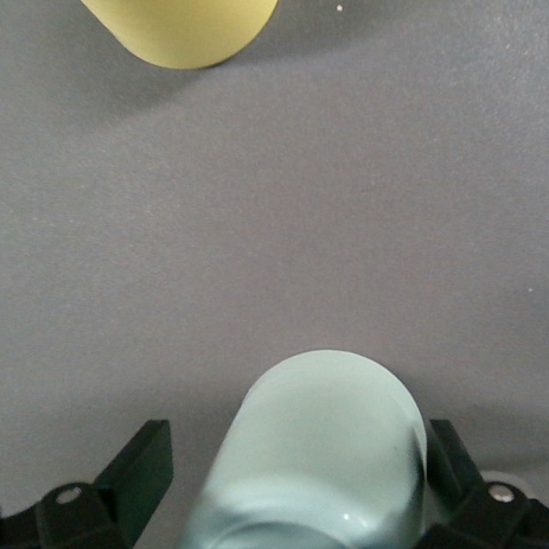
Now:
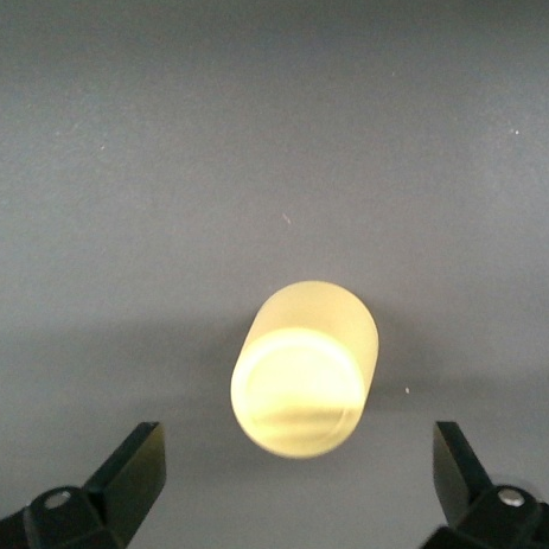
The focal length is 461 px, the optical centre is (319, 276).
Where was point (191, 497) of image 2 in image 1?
[49, 253]
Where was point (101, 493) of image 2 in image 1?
on the gripper
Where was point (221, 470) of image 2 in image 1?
[85, 200]
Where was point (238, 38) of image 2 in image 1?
out of view
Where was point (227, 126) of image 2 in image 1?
out of view
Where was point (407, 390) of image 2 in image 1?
[346, 12]
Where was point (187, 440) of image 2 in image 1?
[32, 161]
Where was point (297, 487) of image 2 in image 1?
[200, 208]
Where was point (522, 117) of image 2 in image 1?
out of view
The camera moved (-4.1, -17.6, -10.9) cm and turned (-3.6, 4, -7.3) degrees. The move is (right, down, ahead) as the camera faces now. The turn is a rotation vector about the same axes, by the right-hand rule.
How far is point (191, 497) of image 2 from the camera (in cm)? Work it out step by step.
Match in image 1: (49, 253)
Lens distortion: small
Without the rotation = (49, 253) rotated by (3.6, -4, 7.3) degrees = (9, 184)
Disparity in y = 184 - 497 = -313 px
Pixels from centre = 184 - 276 = -92 px
Depth = (focal length * move down - pixels from centre * move ahead) / disparity = (461 * (-17.6) - (-92) * (-10.9)) / (-313) = (-8113.6 - 1002.8) / (-313) = -9116.4 / (-313) = 29.1 cm
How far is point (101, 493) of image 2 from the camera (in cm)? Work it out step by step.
Match in image 1: it moves with the camera, so can't triangulate
Estimated depth ~ 11.4 cm
